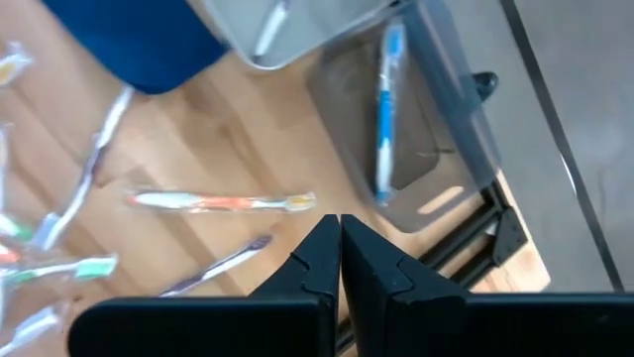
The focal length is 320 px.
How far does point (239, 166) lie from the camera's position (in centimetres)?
33.6

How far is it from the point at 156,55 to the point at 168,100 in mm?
42

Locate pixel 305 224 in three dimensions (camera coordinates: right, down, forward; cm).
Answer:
(-1.1, 5.4, 36.4)

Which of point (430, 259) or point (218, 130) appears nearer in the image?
point (218, 130)

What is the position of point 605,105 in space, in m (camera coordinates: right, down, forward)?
(1.569, -0.381, 1.727)

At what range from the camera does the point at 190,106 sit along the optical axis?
31.6 centimetres

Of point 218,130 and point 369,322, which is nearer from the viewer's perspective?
point 369,322

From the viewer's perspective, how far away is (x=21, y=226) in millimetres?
282

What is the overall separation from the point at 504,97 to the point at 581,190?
0.756 m

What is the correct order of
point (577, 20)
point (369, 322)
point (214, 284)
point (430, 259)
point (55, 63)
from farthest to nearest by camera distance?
1. point (577, 20)
2. point (430, 259)
3. point (214, 284)
4. point (55, 63)
5. point (369, 322)

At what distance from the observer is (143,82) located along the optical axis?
297mm

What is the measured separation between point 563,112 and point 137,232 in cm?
200.3

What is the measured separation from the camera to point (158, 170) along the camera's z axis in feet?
1.028

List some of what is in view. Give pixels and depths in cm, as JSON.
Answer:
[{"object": "grey bin", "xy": [442, 118], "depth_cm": 39.2}, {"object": "blue toothbrush", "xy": [387, 109], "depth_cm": 35.2}]

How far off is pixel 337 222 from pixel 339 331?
0.329m

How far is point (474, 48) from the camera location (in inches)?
55.87

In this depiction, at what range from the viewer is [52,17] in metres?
0.275

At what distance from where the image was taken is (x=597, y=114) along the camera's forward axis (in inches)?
67.62
